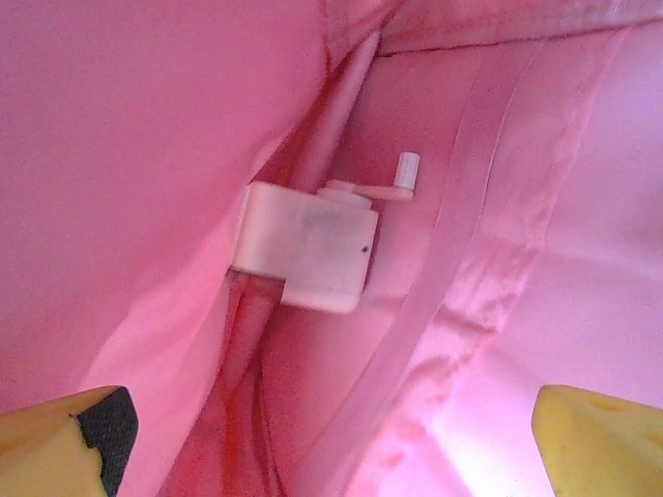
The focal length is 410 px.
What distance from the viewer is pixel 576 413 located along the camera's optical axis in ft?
0.26

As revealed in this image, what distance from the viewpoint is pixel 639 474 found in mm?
63

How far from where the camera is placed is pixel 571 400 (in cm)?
8.1

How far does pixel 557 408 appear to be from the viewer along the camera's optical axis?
0.09 meters

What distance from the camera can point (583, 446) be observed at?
0.08 meters

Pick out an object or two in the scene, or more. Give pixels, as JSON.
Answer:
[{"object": "crank handle", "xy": [306, 247]}]

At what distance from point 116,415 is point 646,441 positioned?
0.10m

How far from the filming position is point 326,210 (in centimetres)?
24.0

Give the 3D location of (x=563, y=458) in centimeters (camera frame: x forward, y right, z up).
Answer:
(8.3, 4.8, -4.2)

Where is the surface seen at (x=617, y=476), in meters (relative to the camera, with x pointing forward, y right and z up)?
(0.068, 0.048, -0.038)

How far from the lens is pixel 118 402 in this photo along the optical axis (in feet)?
0.29

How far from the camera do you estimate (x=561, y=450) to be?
8.4cm
